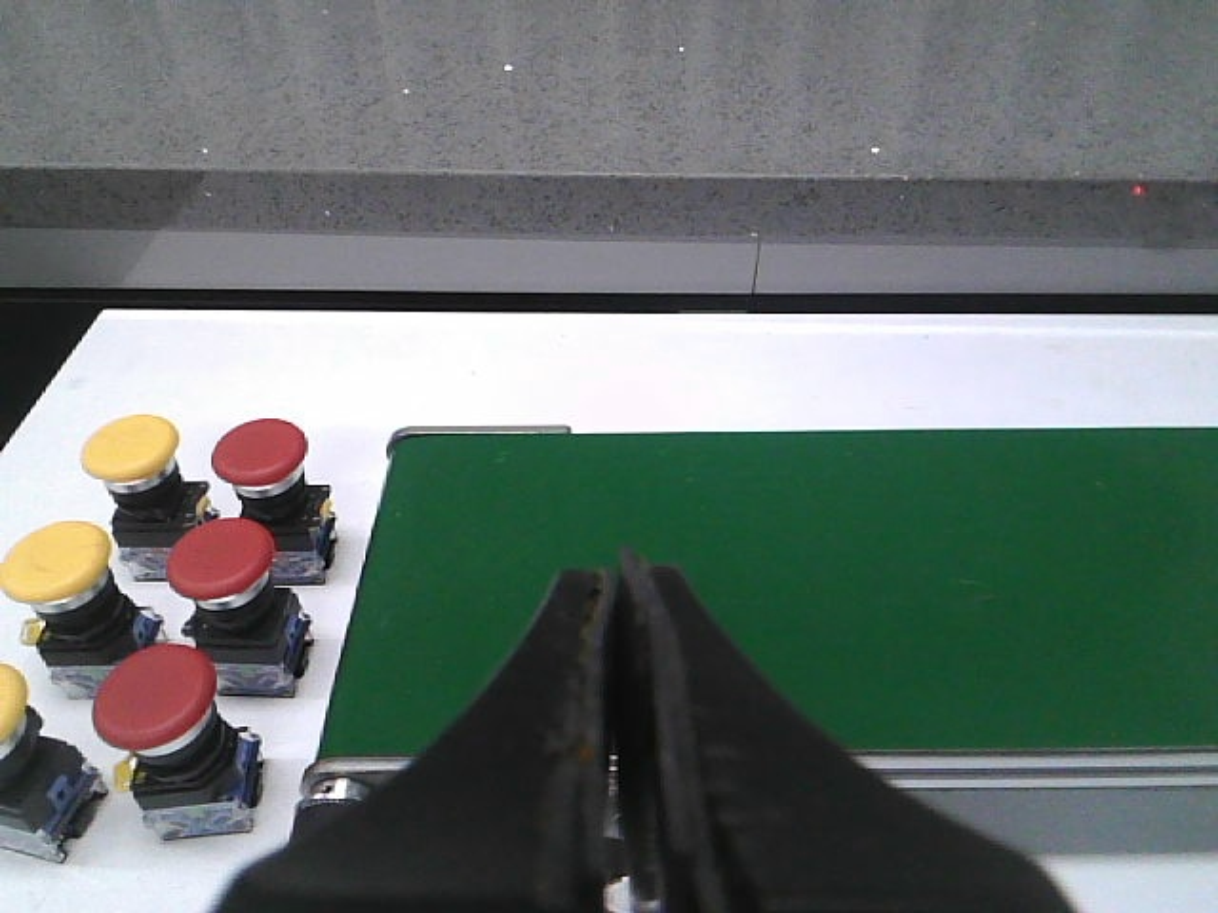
In a selfie-style mirrored version of this photo, is the red button located at (155, 699) on the right side?
Answer: yes
With 12 o'clock as straight ahead, which is closer to the direction of the yellow button located at (128, 447) for a viewer at the camera looking where it looks: 3 o'clock or 9 o'clock?
Answer: 9 o'clock
For a narrow frame that holds only half the photo, left or right, which half should go in so the yellow button located at (128, 447) is excluded?
Answer: right
Which of the red button located at (155, 699) or the yellow button located at (128, 447) would a wiper moving downward from the image's top border reach sooner?
Answer: the yellow button
If the photo is rotated 90 degrees clockwise, which ends up farther right: the yellow button located at (128, 447) or the red button located at (155, 699)?
Answer: the yellow button
